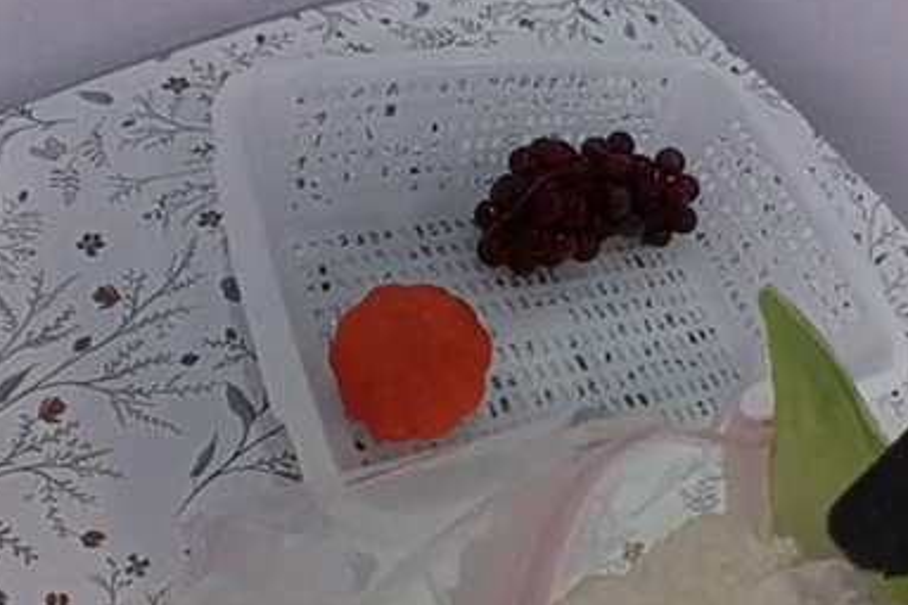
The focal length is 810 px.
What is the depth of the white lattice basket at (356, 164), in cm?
48.5
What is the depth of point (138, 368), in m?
0.393
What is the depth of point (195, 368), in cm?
40.5
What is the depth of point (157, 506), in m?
0.366
